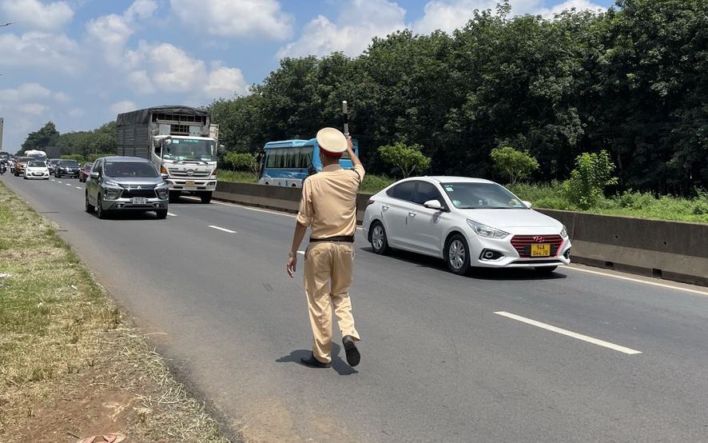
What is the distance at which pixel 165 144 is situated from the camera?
2833 centimetres

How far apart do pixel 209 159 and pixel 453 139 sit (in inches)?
932

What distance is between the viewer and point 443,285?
391 inches

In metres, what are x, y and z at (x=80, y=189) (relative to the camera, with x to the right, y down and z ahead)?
(-14.26, -1.64, 38.34)

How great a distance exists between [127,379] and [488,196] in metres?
7.87

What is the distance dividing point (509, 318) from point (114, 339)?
3.99 m

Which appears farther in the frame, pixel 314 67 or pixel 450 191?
pixel 314 67

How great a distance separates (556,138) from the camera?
39.0m

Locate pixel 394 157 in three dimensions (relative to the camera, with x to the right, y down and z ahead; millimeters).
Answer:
(2554, -4071, 46562)

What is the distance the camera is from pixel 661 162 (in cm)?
3441

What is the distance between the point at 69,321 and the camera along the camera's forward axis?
696 cm

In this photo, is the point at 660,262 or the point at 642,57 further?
the point at 642,57

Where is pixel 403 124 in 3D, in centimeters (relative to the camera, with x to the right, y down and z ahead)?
(369, -728, 5519)

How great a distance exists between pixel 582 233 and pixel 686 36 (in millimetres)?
24370

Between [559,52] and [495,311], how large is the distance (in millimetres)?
36767

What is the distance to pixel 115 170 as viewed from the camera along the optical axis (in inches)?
815

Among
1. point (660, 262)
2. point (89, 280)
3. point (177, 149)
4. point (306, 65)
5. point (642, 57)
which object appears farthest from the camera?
point (306, 65)

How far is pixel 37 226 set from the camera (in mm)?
15789

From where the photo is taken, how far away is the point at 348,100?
60594 mm

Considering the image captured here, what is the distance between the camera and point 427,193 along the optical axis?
12.3 meters

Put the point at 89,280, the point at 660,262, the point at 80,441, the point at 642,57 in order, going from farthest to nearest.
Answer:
the point at 642,57 → the point at 660,262 → the point at 89,280 → the point at 80,441

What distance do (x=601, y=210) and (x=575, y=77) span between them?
960 inches

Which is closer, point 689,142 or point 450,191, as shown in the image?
point 450,191
